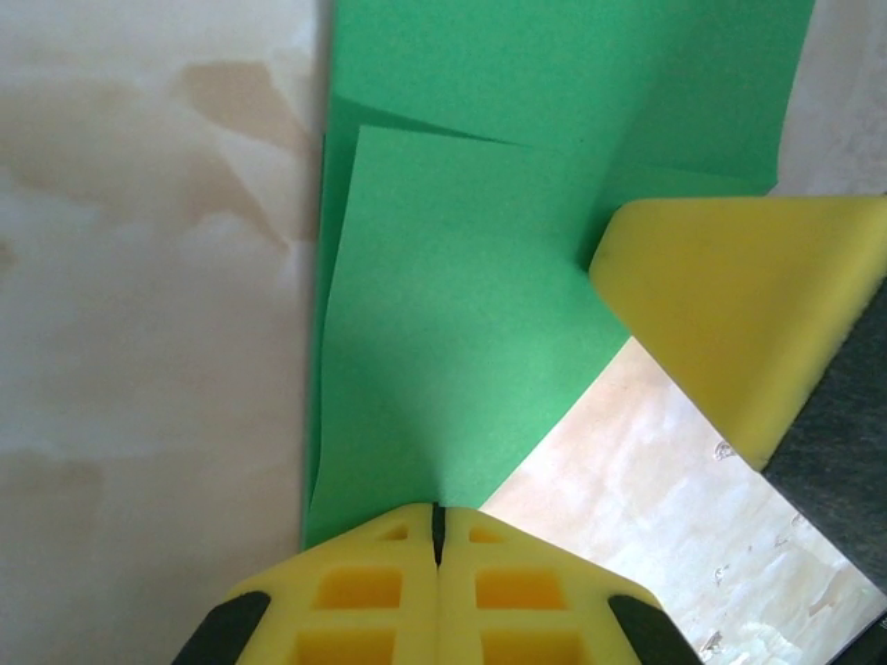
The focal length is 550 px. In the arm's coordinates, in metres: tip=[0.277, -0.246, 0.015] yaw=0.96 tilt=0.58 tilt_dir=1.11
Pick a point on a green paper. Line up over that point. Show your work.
Green paper: at (469, 329)
Where the gripper would land: (431, 527)
Error right in the image ~ 0.006 m
Error up in the image ~ 0.037 m
Image right, in the arm's axes = (cos(yaw), sin(yaw)) = (cos(0.96), sin(0.96)) = (0.574, 0.819)
Image up, in the arm's axes = (-sin(yaw), cos(yaw)) = (-0.819, 0.574)
Move = error right * image right + error up * image up = 0.006 * (0.574, 0.819) + 0.037 * (-0.819, 0.574) = (-0.027, 0.026) m
New position = tip + move = (0.277, -0.246) + (-0.027, 0.026) = (0.250, -0.220) m
Distance to move = sqrt((-0.027)**2 + 0.026**2) = 0.037 m
Lined up already (within 0.02 m)? 0.037 >= 0.02, so no
